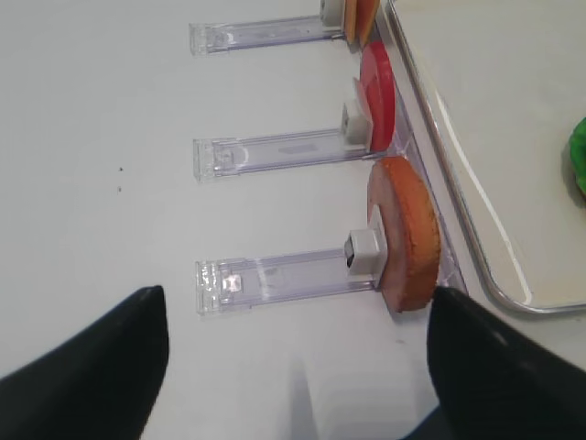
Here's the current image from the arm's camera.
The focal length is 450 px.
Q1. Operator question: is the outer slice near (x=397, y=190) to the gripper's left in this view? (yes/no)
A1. no

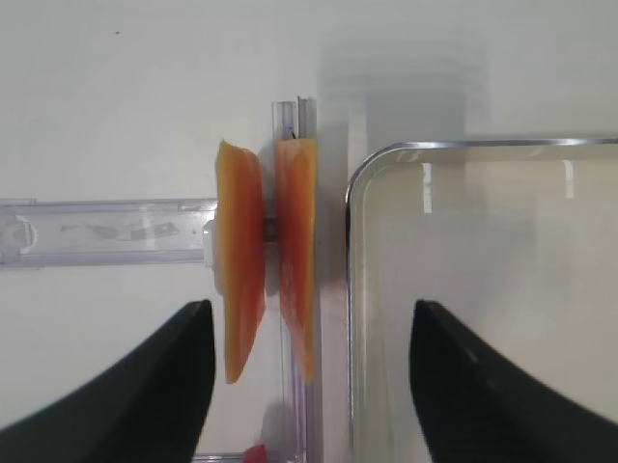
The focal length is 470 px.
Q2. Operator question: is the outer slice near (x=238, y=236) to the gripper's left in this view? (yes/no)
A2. yes

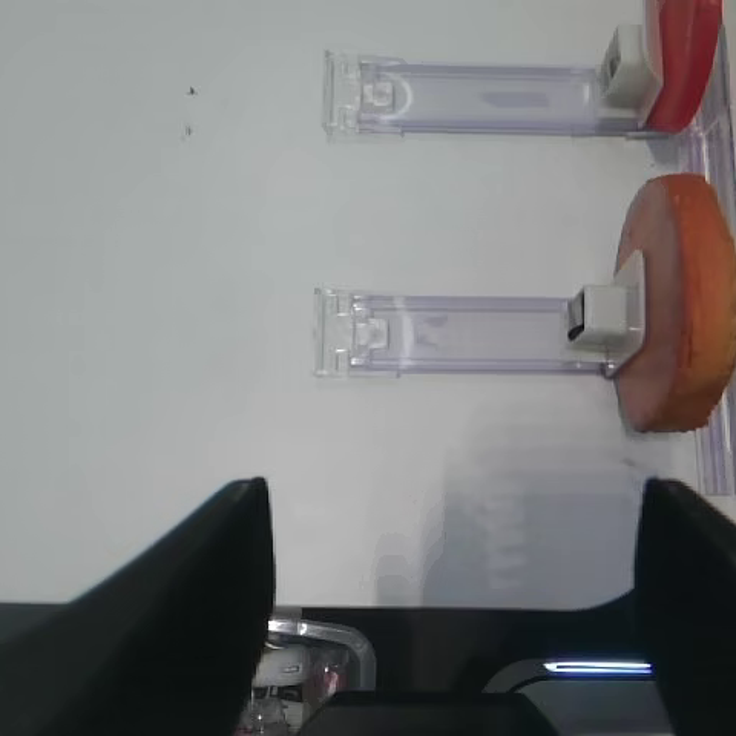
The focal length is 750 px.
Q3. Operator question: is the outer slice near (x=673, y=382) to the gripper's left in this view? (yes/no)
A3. no

